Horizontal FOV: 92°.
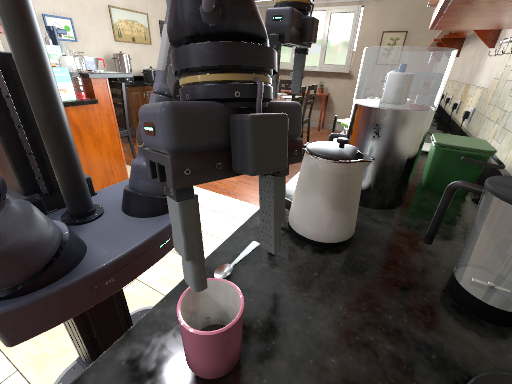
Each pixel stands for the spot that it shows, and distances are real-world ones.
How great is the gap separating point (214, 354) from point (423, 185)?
86.8 centimetres

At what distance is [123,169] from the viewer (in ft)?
9.09

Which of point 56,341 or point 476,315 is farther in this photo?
point 56,341

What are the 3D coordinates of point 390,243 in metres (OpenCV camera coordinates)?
(0.309, 0.118, 0.572)

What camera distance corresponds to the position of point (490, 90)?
3.805 ft

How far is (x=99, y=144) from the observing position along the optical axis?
2471mm

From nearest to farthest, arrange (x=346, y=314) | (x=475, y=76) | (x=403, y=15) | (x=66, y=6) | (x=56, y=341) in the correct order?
(x=346, y=314), (x=56, y=341), (x=475, y=76), (x=66, y=6), (x=403, y=15)

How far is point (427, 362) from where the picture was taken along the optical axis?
342mm

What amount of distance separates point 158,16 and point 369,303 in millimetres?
5544

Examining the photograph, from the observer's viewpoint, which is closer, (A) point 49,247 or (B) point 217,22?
(B) point 217,22

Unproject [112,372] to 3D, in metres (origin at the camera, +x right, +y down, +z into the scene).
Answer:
(-0.182, 0.229, 0.316)

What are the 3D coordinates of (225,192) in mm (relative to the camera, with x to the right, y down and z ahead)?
(-333, 5, 2719)

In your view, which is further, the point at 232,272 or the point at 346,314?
the point at 232,272

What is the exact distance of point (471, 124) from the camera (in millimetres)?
1296

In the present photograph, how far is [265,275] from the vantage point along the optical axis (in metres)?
0.47

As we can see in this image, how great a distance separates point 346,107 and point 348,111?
0.10 m

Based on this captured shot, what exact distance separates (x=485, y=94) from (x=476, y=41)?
0.90 metres

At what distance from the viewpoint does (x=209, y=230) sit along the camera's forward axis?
209.7 centimetres

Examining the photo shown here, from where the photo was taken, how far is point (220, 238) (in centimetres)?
201.0

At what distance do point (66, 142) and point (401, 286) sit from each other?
0.72m

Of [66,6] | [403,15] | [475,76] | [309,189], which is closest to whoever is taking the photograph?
[309,189]

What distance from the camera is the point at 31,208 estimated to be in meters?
0.43

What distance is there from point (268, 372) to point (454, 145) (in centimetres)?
80.4
